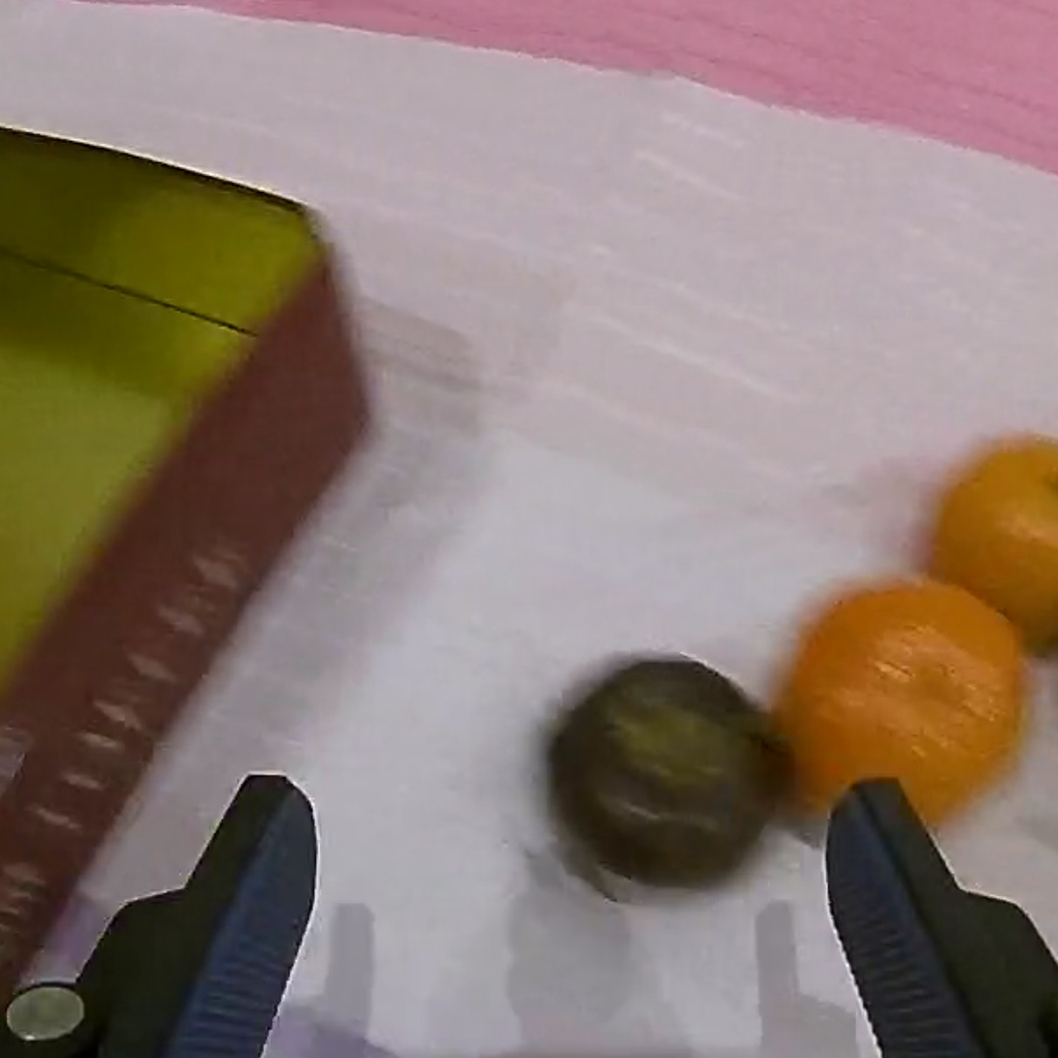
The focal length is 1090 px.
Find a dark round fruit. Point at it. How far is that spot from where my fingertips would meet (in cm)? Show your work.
Where the fingertips would meet: pixel (573, 817), depth ≈ 12.9 cm
Dark round fruit: pixel (665, 772), depth ≈ 15.3 cm
Ahead = object depth - fingertip depth = 15.3 - 12.9 = 2.4 cm
Right of the fingertips ≈ 1.3 cm
Down from the fingertips ≈ 0.0 cm
Total distance = √(ahead² + right² + down²) = √(2.4² + 1.3² + 0.0²) = 2.7 cm
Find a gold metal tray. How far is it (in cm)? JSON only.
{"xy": [50, 456], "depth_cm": 21.6}
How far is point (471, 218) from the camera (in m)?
0.250
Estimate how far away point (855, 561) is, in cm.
19.5
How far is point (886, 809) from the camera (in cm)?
10.4
